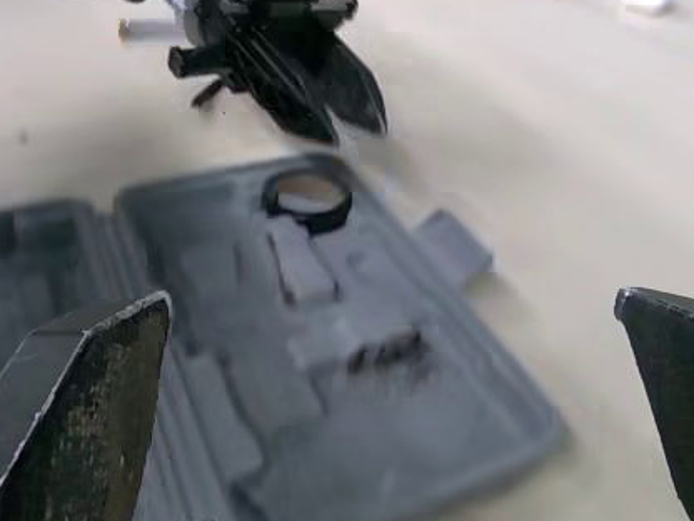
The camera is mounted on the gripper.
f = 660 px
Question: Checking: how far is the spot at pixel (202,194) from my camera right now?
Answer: The distance between the lens and the spot at pixel (202,194) is 319 millimetres.

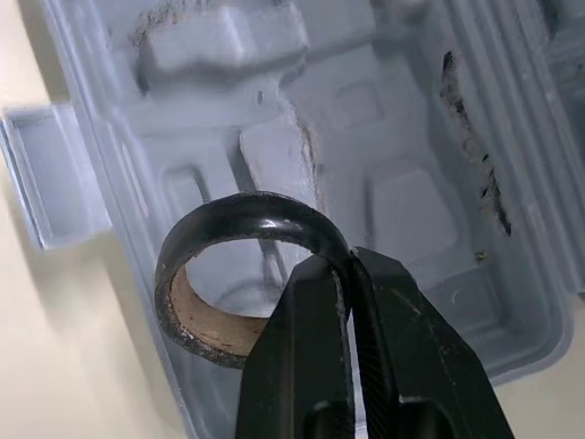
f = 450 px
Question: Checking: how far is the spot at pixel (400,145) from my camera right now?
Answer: The distance between the lens and the spot at pixel (400,145) is 141 millimetres.

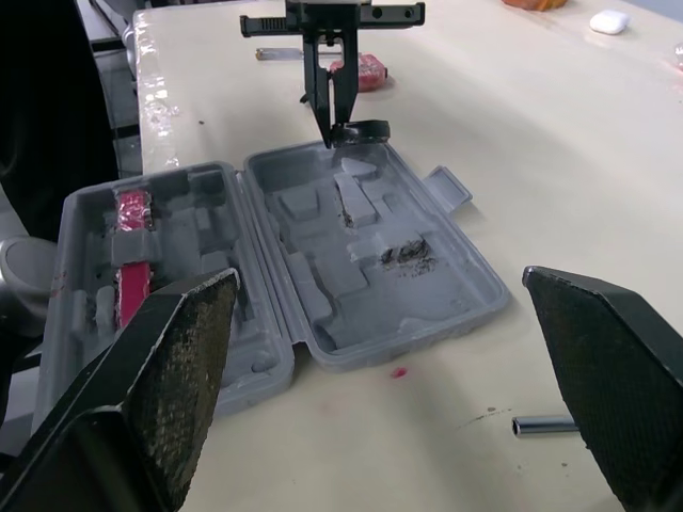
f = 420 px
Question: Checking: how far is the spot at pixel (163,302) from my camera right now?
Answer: The distance between the lens and the spot at pixel (163,302) is 71 millimetres.

